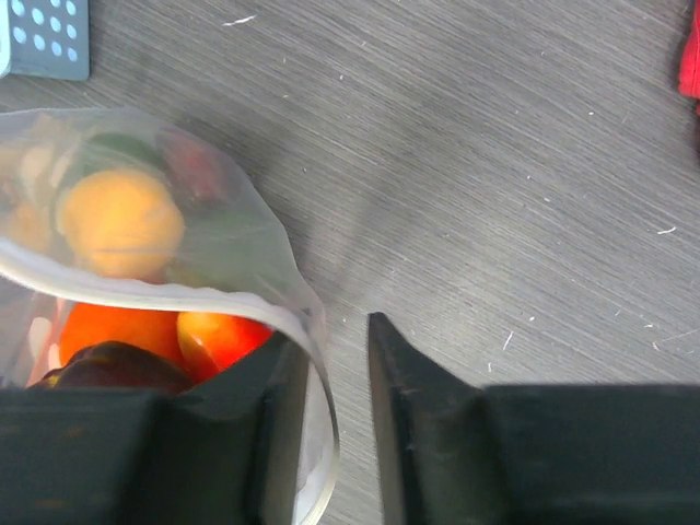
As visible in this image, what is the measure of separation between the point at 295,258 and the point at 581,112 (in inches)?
9.11

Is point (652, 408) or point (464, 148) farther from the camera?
point (464, 148)

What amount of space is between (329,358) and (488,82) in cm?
24.1

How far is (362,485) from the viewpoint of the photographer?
38.3cm

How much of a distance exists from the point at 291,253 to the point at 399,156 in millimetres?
110

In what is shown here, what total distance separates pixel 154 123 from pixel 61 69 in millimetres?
65

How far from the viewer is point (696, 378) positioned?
1.084 feet

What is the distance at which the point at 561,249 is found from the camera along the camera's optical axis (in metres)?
0.319

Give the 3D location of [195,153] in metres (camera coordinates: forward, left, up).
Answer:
(0.322, 0.112, 0.086)

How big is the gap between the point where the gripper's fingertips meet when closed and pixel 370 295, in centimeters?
19.4

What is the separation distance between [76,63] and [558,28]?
336 millimetres

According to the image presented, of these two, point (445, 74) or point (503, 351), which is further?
point (503, 351)

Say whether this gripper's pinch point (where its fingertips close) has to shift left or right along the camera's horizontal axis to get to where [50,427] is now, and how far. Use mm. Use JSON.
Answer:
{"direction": "left", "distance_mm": 21}

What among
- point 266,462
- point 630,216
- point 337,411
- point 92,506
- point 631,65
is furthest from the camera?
point 337,411

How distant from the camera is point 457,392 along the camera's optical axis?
0.255 feet

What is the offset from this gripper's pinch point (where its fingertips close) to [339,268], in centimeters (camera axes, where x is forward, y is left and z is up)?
(19.0, 0.1, 1.7)

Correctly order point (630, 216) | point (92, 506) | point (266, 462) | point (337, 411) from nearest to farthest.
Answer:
point (92, 506) < point (266, 462) < point (630, 216) < point (337, 411)

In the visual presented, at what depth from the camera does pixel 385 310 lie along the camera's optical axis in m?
0.343

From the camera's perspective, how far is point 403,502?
74 millimetres

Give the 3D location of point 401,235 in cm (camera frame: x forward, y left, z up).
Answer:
(32.9, -4.4, 2.4)

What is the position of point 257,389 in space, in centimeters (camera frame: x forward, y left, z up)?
(8.0, 1.6, -2.3)

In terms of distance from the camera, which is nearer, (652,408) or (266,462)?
(652,408)

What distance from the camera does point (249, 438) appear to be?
6.1 cm

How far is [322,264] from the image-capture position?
1.115ft

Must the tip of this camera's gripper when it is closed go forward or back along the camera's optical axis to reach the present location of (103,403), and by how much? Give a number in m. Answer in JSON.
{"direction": "back", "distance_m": 0.115}

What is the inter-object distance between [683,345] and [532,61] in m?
0.242

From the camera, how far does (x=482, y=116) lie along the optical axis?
304mm
